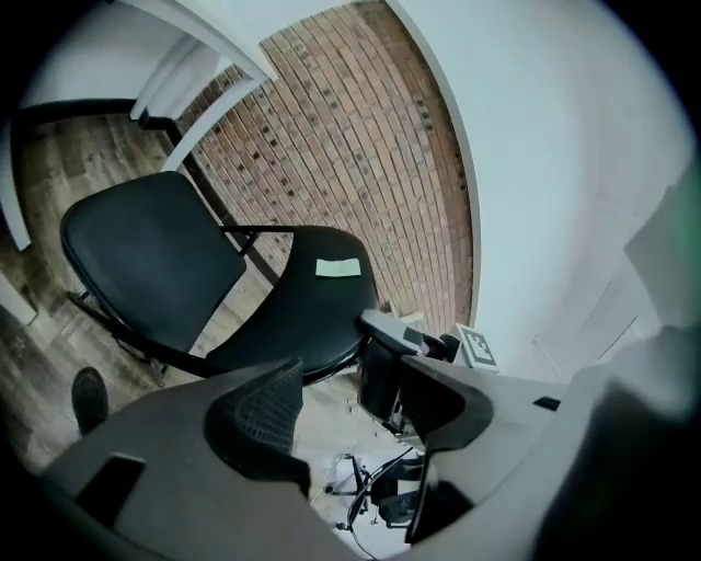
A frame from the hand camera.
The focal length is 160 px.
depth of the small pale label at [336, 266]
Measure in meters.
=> 0.275 m
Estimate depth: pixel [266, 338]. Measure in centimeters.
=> 16.6 cm
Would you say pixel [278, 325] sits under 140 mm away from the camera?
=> No
